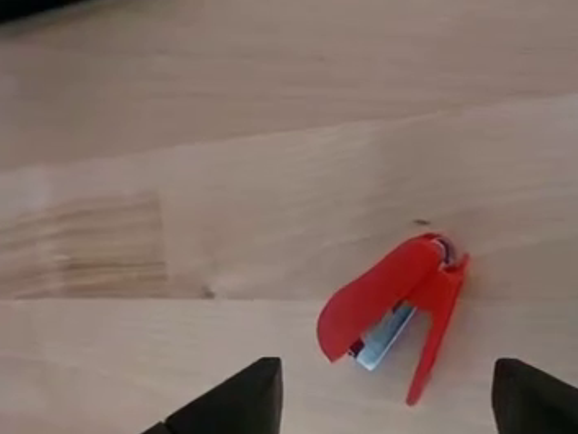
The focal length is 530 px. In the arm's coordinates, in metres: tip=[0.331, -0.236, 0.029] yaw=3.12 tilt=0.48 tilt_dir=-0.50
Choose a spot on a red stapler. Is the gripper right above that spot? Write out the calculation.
Red stapler: at (393, 316)
Going straight down, the gripper lands at: (425, 349)
Error right in the image ≈ -0.007 m
Error up in the image ≈ 0.009 m
Image right, in the arm's axes = (cos(yaw), sin(yaw)) = (cos(3.12), sin(3.12)) = (-1.000, 0.022)
Image up, in the arm's axes = (-sin(yaw), cos(yaw)) = (-0.022, -1.000)
Move = error right × image right + error up × image up = -0.007 × (-1.000, 0.022) + 0.009 × (-0.022, -1.000) = (0.007, -0.009) m
New position = tip + move = (0.331, -0.236) + (0.007, -0.009) = (0.338, -0.245) m
Length of the move = √(0.007² + (-0.009)²) = 0.011 m
Lined up (within 0.02 m)? 0.011 < 0.02, so yes
